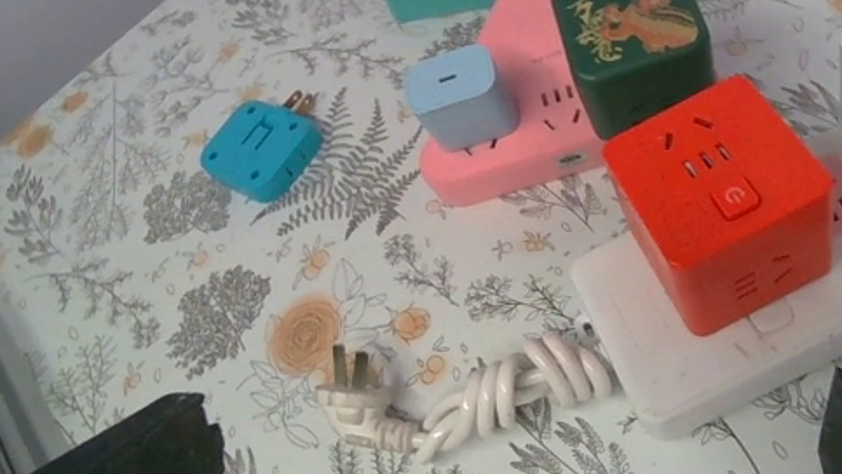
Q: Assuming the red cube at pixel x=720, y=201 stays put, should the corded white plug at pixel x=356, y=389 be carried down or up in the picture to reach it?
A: Up
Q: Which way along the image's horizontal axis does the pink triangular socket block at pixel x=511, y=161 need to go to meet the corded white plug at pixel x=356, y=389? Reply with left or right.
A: Left
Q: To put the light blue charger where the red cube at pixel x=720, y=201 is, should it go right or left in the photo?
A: Right
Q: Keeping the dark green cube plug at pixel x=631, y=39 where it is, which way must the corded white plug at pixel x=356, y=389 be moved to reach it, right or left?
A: Right
